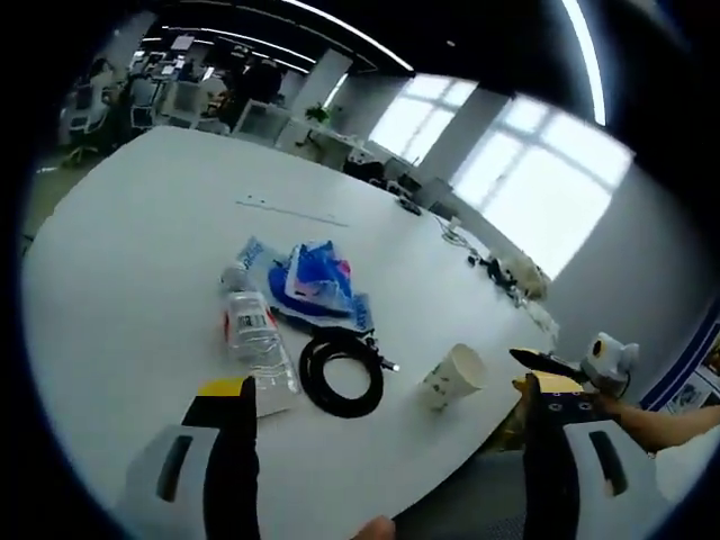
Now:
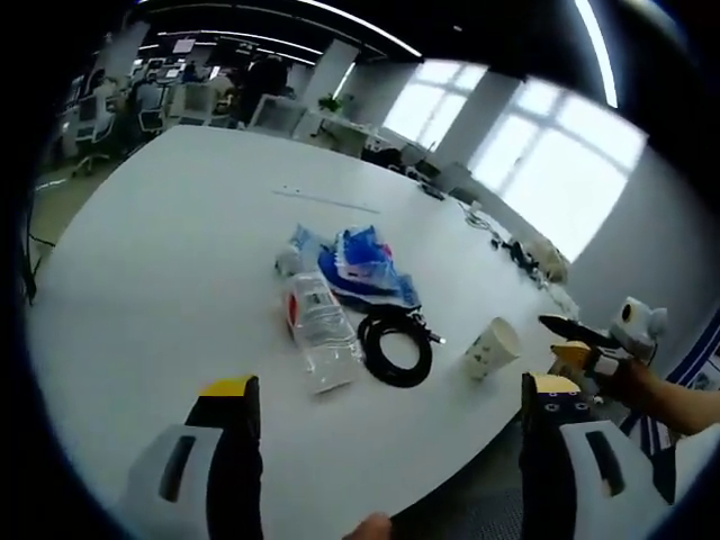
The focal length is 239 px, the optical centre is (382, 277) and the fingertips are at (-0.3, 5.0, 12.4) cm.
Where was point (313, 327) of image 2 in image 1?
[243, 352]
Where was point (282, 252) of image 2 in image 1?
[229, 266]
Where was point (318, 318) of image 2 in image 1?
[249, 342]
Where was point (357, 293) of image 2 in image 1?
[305, 313]
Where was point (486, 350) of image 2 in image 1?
[445, 380]
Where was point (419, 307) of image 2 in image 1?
[372, 331]
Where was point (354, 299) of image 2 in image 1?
[300, 321]
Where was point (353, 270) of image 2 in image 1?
[301, 289]
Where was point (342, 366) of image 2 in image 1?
[280, 392]
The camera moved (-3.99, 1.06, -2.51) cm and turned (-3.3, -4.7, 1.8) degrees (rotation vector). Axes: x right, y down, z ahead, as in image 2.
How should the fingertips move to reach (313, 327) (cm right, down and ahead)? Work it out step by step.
In image 1: (243, 352)
Lens distortion: too large to triangulate
Depth ≈ 21.9 cm
Right of the camera ≈ -6.6 cm
Down from the camera ≈ 4.8 cm
Offset = (right, down, depth) − fingertips = (-6.6, 4.8, 21.9) − (-0.3, 5.0, 12.4) = (-6.3, -0.2, 9.5) cm
Between the fingers? no
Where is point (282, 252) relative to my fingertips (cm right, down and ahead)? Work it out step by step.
In image 1: (229, 266)
Lens distortion: too large to triangulate
Depth ≈ 28.5 cm
Right of the camera ≈ -12.8 cm
Down from the camera ≈ -3.2 cm
Offset = (right, down, depth) − fingertips = (-12.8, -3.2, 28.5) − (-0.3, 5.0, 12.4) = (-12.5, -8.2, 16.1) cm
Between the fingers? no
